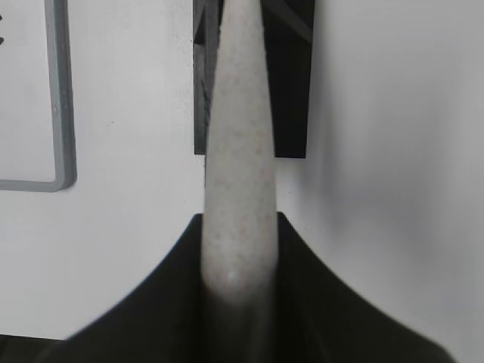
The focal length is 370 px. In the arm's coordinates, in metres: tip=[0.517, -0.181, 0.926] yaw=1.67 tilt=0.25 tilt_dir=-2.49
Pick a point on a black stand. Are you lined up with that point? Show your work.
Black stand: at (291, 76)
Spot straight below the gripper: (239, 245)
Error right in the image ≈ 0.018 m
Error up in the image ≈ 0.058 m
Image right, in the arm's axes = (cos(yaw), sin(yaw)) = (cos(1.67), sin(1.67)) = (-0.099, 0.995)
Image up, in the arm's axes = (-sin(yaw), cos(yaw)) = (-0.995, -0.099)
Move = error right × image right + error up × image up = 0.018 × (-0.099, 0.995) + 0.058 × (-0.995, -0.099) = (-0.059, 0.012) m
Target = tip + move = (0.517, -0.181) + (-0.059, 0.012) = (0.458, -0.169) m
Length of the move = √((-0.059)² + 0.012²) = 0.060 m
Lined up (within 0.02 m)? 0.060 ≥ 0.02, so no
